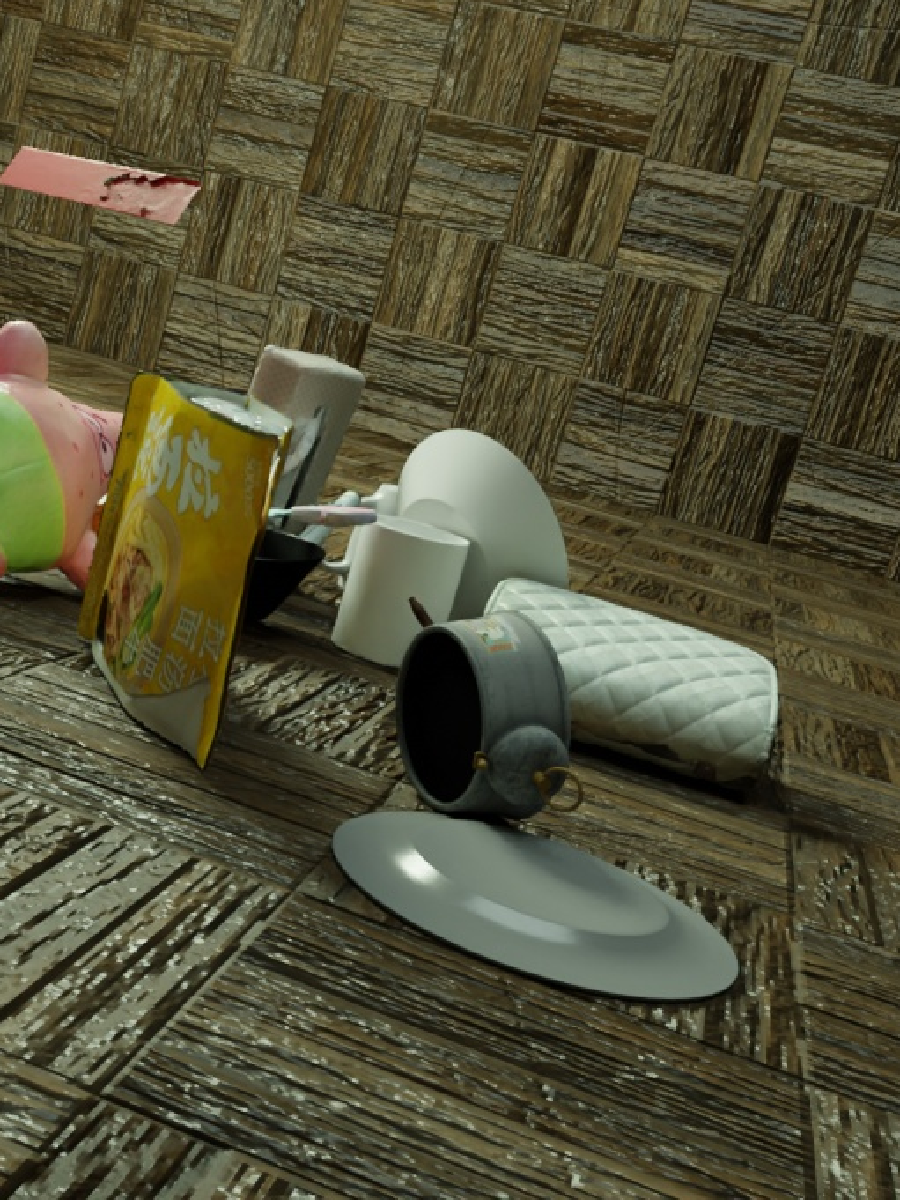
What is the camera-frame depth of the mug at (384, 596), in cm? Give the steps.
Edges: (419, 521), (379, 665)
True size across the view ≈ 10.5 cm
Size in the image = sqrt((419 - 379)^2 + (665 - 521)^2) = 149 px
Focal length ≈ 1620 px
Depth = focal length * true size / size in the image = 1620 * 10.5 / 149 = 114.2 cm
